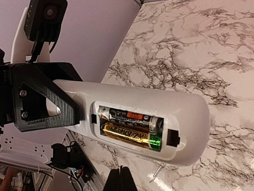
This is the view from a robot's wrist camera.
Prompt: the camera and the surface at [181, 72] less than 100 cm apart?
Response: Yes

Prompt: What's the depth of the batteries located at [129, 123] in this frame? Reply in plain English.
Response: 10.0 cm from the camera.

Prompt: The surface at [206, 163] — depth? Reply in plain English.
Response: It's about 31.8 cm away.

Prompt: Is distance camera to the surface at [163, 9] smaller than 28 cm?
Response: No

Prompt: quick check: the surface at [235, 180] or the surface at [187, 59] closer to cam? Reply in plain English.
Response: It looks like the surface at [235, 180] is nearer.

